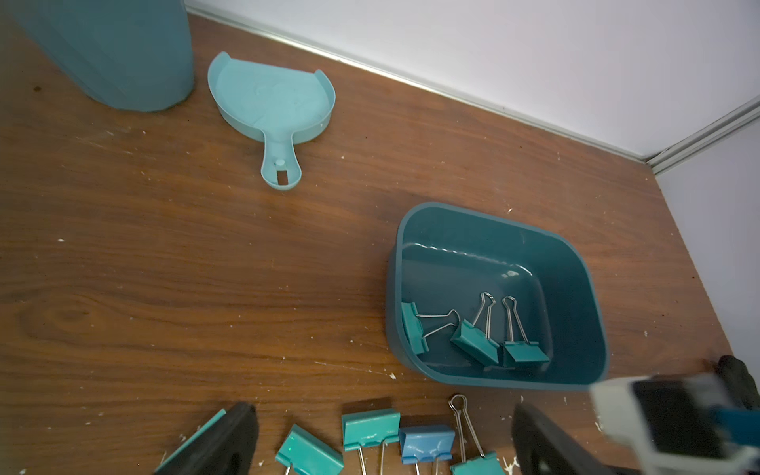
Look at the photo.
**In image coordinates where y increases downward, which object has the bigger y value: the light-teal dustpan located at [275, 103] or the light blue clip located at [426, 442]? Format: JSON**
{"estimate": "the light blue clip"}

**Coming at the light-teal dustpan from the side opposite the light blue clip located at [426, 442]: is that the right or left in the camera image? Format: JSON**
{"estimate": "left"}

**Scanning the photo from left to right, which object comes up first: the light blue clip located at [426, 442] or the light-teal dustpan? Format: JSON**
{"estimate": "the light-teal dustpan"}

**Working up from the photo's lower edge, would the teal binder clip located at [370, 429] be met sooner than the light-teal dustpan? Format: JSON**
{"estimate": "yes"}

